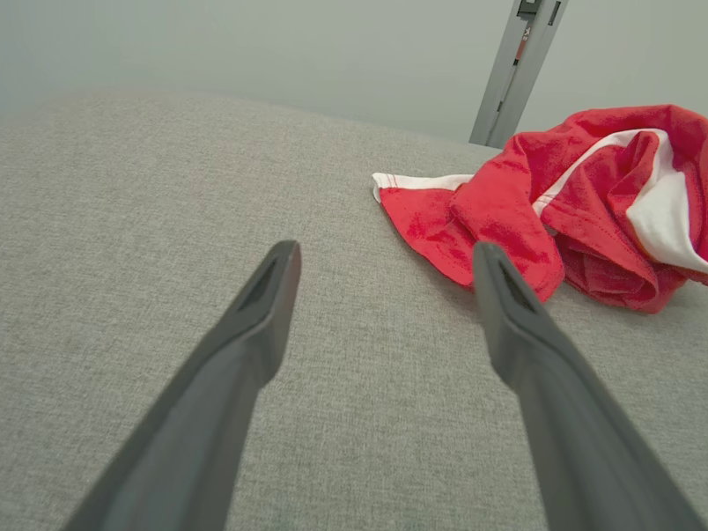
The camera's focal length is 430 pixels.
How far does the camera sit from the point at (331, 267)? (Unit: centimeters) 25.6 cm
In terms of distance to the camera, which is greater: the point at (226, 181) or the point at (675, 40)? The point at (675, 40)
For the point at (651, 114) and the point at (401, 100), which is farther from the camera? The point at (401, 100)
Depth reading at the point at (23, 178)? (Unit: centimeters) 28.6 cm
